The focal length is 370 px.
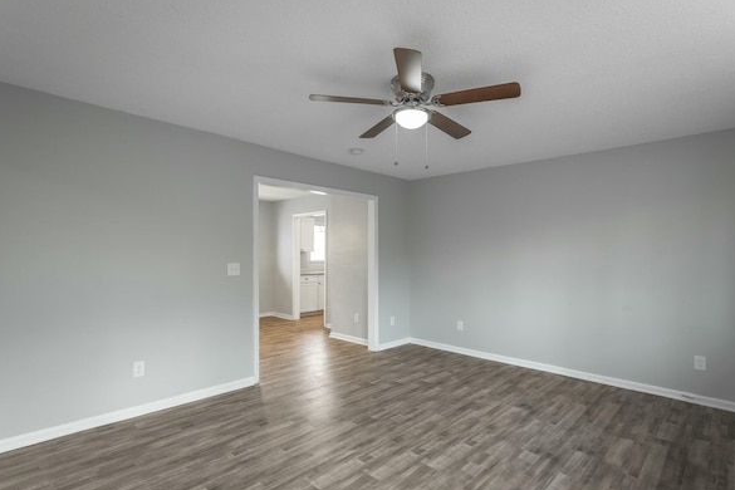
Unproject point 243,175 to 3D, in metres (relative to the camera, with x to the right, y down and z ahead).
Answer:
(-1.24, -0.69, 3.70)

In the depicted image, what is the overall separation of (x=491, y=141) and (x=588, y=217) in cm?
141

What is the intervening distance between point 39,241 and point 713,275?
5.43 meters

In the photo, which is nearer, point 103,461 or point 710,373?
point 103,461

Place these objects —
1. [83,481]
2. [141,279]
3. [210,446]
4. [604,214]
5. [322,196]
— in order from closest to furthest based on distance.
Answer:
1. [83,481]
2. [210,446]
3. [141,279]
4. [604,214]
5. [322,196]

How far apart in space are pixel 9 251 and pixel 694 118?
5.19m

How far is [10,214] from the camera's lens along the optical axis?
2.52m

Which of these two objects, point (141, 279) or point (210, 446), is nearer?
point (210, 446)

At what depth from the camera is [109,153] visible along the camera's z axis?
9.62 ft

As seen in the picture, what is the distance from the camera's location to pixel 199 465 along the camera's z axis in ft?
7.54

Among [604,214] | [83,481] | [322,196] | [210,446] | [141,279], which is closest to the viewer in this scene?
[83,481]

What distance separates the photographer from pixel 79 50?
212 cm

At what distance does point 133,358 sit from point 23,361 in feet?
2.18

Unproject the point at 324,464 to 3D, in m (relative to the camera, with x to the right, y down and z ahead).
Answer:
(-0.27, 1.38, 2.30)

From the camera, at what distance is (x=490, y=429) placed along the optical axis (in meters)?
2.77

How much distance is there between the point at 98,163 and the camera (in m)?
2.88

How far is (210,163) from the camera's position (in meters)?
3.48

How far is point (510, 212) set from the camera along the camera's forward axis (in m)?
4.54

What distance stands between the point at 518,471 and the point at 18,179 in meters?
3.79

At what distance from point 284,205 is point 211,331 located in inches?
180

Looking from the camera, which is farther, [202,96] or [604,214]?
[604,214]

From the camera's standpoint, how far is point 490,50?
205 cm

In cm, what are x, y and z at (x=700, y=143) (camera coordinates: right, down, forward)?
(302, -91, 335)
